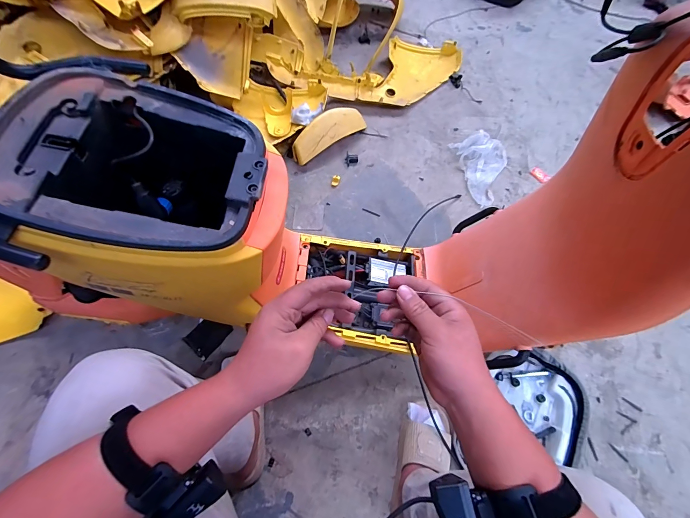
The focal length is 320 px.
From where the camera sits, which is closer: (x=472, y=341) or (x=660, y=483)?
(x=472, y=341)

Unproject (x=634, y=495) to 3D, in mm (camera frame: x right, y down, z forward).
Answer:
(661, 540, 726)

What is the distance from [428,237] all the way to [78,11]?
4.188 feet

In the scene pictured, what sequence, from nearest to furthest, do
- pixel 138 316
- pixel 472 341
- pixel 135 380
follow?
pixel 472 341 → pixel 135 380 → pixel 138 316

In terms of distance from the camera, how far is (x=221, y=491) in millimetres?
310

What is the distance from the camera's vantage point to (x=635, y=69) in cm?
35.4

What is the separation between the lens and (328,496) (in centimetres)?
70.8

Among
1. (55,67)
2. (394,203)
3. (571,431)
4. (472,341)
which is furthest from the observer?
(394,203)

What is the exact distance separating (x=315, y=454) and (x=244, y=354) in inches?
22.95

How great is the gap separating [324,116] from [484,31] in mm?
1061

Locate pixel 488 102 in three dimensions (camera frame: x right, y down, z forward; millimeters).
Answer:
(591, -644, 1310)

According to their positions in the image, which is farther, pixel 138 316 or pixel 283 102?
pixel 283 102

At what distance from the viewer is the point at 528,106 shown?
131.0 cm

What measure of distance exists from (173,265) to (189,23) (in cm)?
109.5

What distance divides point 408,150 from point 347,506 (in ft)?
3.597

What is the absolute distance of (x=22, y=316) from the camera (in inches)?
34.62

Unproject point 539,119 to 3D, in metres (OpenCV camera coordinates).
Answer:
(0.788, -0.566, 1.292)

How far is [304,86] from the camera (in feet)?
4.089

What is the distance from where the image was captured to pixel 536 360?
84.8 cm

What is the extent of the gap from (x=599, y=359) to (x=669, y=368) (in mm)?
174

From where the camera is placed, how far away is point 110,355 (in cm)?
37.4

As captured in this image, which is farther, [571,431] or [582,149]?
[571,431]

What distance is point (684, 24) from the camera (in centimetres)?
29.9
